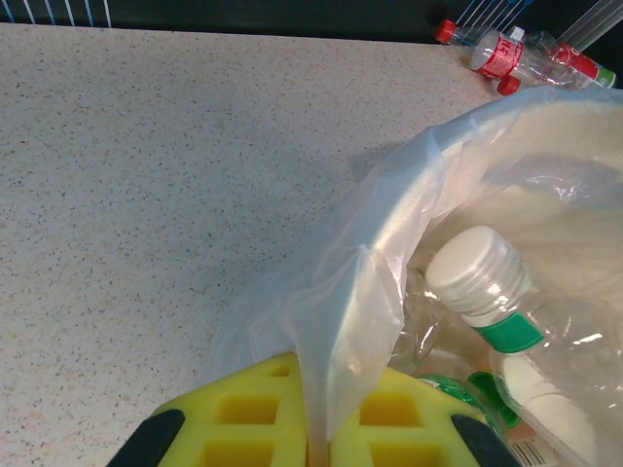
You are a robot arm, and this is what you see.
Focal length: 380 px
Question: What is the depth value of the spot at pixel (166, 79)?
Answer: The camera depth at the spot at pixel (166, 79) is 43.0 centimeters.

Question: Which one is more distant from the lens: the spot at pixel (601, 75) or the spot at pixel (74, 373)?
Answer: From the camera's viewpoint, the farther of the spot at pixel (601, 75) and the spot at pixel (74, 373) is the spot at pixel (601, 75).

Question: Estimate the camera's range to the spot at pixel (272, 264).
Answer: Relative to the camera, the spot at pixel (272, 264) sits at a depth of 39.4 centimeters.

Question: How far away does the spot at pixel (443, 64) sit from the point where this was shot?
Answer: The camera depth at the spot at pixel (443, 64) is 60.3 centimeters.

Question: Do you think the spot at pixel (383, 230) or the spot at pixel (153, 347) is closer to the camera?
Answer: In the depth comparison of the spot at pixel (383, 230) and the spot at pixel (153, 347), the closer one is the spot at pixel (383, 230).

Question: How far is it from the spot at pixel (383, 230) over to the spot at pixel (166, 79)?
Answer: Between the spot at pixel (383, 230) and the spot at pixel (166, 79), the distance is 43.0 centimeters.

